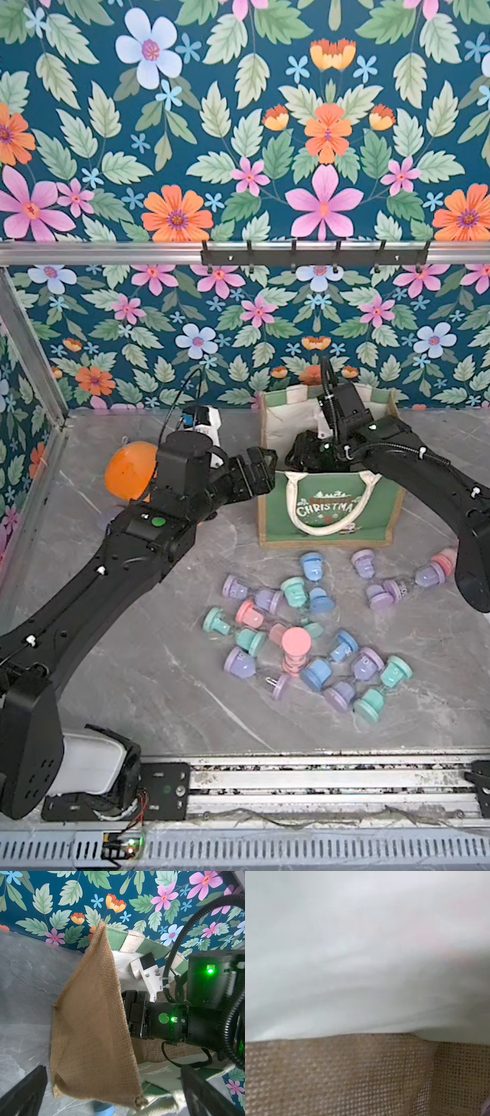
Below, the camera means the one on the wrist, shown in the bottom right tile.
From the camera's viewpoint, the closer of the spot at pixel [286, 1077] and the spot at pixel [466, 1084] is the spot at pixel [286, 1077].
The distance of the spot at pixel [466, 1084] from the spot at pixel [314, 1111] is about 4 inches.
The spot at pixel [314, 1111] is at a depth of 5 inches.
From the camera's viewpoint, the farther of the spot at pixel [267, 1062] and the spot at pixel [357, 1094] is the spot at pixel [357, 1094].
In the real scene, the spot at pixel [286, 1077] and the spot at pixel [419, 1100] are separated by 3 inches, point to point.
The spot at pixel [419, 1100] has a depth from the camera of 7 inches.
